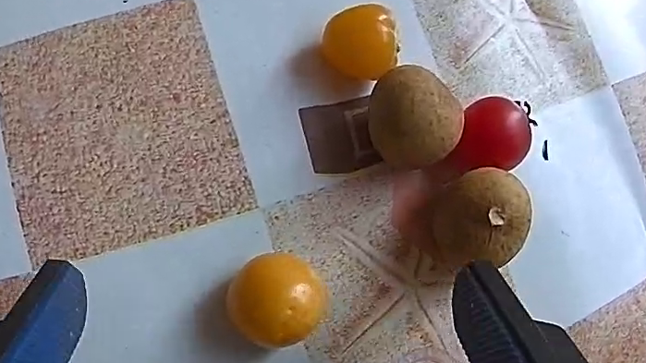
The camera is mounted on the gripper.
Q1. If a push sent the tan round fruit at (x=482, y=215) sliding away from the yellow tomato at (x=276, y=294), which direction would it head from the camera's viewpoint, right or left? Answer in JSON.
A1. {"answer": "right"}

Q2. Which side edge of the image does the yellow tomato at (x=276, y=294) fail to be nearer to than the tan round fruit at (x=482, y=215), left or right? Answer in JSON.
A2. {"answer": "right"}

Q3. In top-left-origin pixel coordinates, would checking whether the y of the yellow tomato at (x=276, y=294) is below the y of the tan round fruit at (x=482, y=215) numerically return true? Answer in JSON.
A3. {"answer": "no"}

Q4. Sliding a ruler held flat across the picture from its bottom edge upward, which of the tan round fruit at (x=482, y=215) or the yellow tomato at (x=276, y=294) does the ruler reach first? Answer in JSON.
A4. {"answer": "the yellow tomato"}

